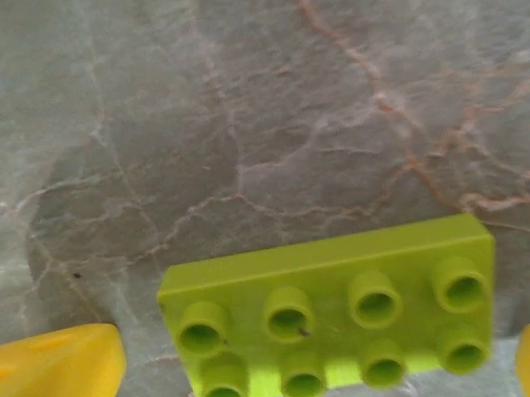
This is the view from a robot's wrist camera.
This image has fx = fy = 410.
gripper centering move for the yellow-green lego at [333, 320] - Right: 0.3 centimetres, up: 1.4 centimetres.
